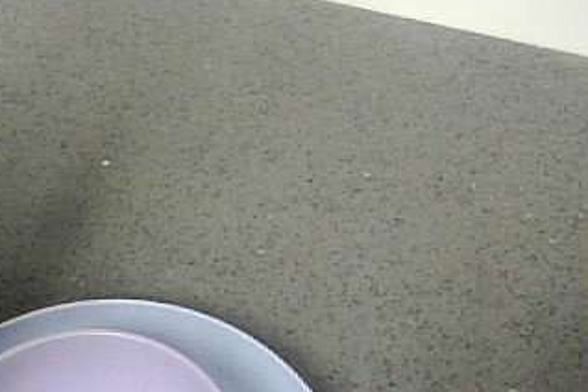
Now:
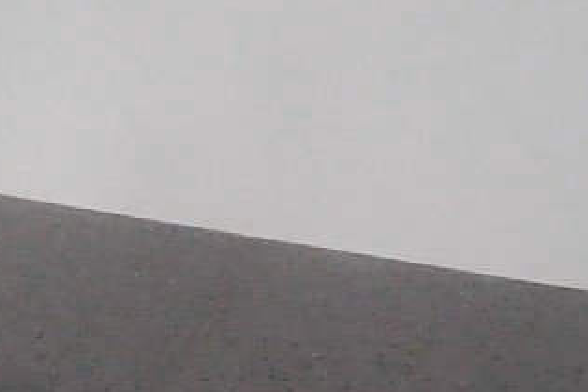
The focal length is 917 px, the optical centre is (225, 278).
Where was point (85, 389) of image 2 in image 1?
[115, 220]
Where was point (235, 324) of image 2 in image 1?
[278, 130]
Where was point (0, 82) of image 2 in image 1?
out of view
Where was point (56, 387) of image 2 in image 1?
[83, 217]
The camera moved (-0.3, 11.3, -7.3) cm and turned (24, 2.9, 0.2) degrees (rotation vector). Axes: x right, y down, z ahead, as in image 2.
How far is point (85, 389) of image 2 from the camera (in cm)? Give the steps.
Match in image 1: (115, 220)
Lens distortion: small
Corrected for the turn = (115, 220) rotated by (-24, -2.9, -0.2) degrees = (59, 620)
Disparity in y = 620 − 389 = 231 px
Pixels from centre = 620 − 278 = 342 px
Depth = (focal length × move down − pixels from centre × move ahead) ÷ disparity = (917 × 11.3 − 342 × (-7.3)) ÷ 231 = (10362.1 − (-2496.6)) ÷ 231 = 12858.7 ÷ 231 = 55.7 cm
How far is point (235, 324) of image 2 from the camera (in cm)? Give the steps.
Match in image 1: (278, 130)
Lens distortion: small
Corrected for the turn = (278, 130) rotated by (-24, -2.9, -0.2) degrees = (232, 521)
Disparity in y = 521 − 324 = 197 px
Pixels from centre = 521 − 278 = 243 px
Depth = (focal length × move down − pixels from centre × move ahead) ÷ disparity = (917 × 11.3 − 243 × (-7.3)) ÷ 197 = (10362.1 − (-1773.9)) ÷ 197 = 12136 ÷ 197 = 61.6 cm
